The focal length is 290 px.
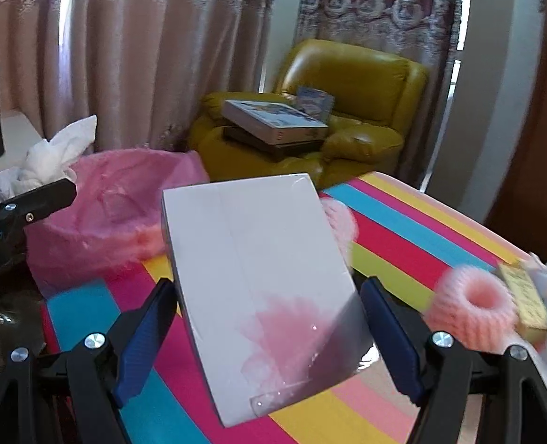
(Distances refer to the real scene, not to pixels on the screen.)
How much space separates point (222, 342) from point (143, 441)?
0.128m

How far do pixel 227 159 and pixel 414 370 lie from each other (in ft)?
3.729

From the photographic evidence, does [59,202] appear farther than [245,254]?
Yes

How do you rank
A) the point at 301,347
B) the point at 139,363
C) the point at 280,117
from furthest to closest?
1. the point at 280,117
2. the point at 301,347
3. the point at 139,363

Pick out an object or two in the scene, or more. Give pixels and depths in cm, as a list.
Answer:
- tissue (49,157): 13.7 cm
- striped table (317,439): 15.2 cm
- bin (115,209): 43.9 cm
- white box (257,275): 10.3 cm

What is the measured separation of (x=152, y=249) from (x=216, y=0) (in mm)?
1413

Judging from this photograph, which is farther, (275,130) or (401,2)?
(401,2)

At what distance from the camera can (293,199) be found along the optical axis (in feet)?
0.395

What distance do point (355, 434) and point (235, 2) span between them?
164.6 cm

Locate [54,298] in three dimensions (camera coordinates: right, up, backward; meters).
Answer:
(-0.202, -0.075, -0.208)

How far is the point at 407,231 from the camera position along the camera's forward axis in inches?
14.94

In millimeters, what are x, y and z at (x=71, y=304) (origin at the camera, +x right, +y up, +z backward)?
(-180, -77, -207)

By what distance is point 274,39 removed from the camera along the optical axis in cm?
151.6

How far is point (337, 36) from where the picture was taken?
1.599 metres

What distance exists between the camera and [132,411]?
14.8 cm

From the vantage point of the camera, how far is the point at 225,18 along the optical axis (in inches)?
47.46

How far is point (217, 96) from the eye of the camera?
1.278 m

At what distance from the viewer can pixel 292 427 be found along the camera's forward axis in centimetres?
15.9
